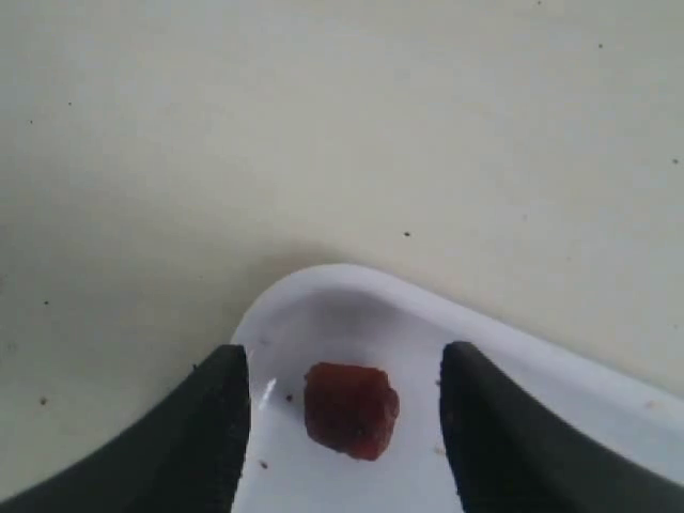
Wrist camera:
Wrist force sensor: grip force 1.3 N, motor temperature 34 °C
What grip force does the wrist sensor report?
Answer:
It reports 1.3 N.
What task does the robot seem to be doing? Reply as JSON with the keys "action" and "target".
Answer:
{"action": "picking up or placing", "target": "small dark red lump"}
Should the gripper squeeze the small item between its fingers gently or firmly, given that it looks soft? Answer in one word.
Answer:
Gently
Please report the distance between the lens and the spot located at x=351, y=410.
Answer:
Approximately 0.128 meters.
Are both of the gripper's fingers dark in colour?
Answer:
Yes, both are dark.
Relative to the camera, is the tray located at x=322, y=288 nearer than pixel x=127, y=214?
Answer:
Yes.
